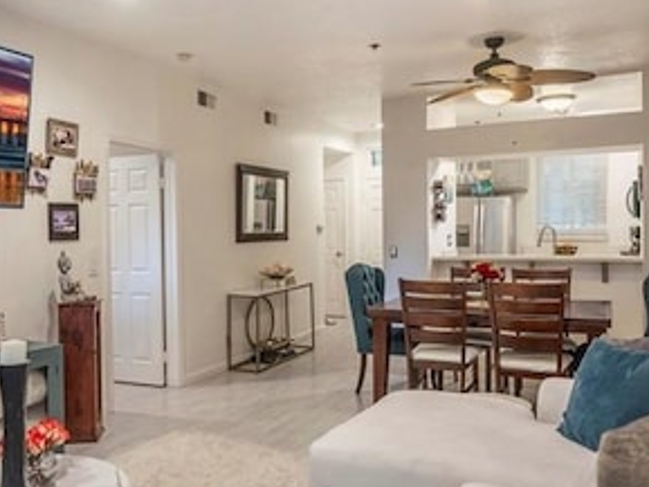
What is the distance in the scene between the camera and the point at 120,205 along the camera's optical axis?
5.42 meters

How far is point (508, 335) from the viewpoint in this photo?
3.92 meters

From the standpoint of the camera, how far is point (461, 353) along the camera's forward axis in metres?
4.03

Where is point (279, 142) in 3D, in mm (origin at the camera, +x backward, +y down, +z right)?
(-6863, -1118, -503)

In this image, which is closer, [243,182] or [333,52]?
[333,52]

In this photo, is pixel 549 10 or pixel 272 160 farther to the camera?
pixel 272 160

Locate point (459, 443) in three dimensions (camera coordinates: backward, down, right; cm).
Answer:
(-233, 70, 47)

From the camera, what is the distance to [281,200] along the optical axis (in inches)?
271

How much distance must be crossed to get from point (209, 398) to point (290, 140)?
3.25 m

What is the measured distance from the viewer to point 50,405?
3493 millimetres

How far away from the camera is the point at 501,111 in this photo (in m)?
6.98

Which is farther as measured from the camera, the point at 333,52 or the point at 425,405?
the point at 333,52

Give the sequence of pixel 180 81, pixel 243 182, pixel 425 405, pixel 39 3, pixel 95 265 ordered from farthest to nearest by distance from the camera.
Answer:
pixel 243 182, pixel 180 81, pixel 95 265, pixel 39 3, pixel 425 405

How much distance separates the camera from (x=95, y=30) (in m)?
4.06

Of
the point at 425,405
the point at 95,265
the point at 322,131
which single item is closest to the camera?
the point at 425,405

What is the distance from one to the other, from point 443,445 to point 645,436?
834 millimetres

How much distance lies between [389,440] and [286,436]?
1.81 metres

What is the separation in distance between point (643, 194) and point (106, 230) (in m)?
4.49

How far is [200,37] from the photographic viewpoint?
4.23 m

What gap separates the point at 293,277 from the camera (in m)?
7.01

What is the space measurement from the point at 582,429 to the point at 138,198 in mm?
4023

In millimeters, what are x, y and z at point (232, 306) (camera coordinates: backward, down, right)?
(-6075, 585, -892)

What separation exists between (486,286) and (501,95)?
4.46ft
